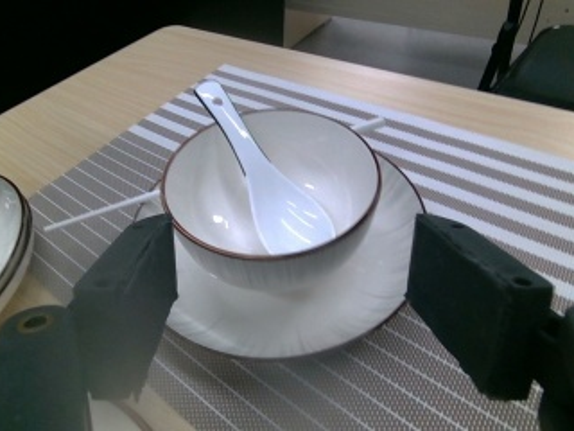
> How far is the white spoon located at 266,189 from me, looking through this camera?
Roughly 9.2 inches from the viewpoint.
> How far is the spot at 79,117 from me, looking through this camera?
Roughly 15.7 inches from the viewpoint.
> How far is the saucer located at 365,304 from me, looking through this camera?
Roughly 8.6 inches from the viewpoint.
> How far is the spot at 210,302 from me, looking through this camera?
Roughly 9.0 inches from the viewpoint.
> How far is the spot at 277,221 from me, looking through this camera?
Roughly 9.0 inches from the viewpoint.
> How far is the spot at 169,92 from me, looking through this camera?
Roughly 16.5 inches from the viewpoint.
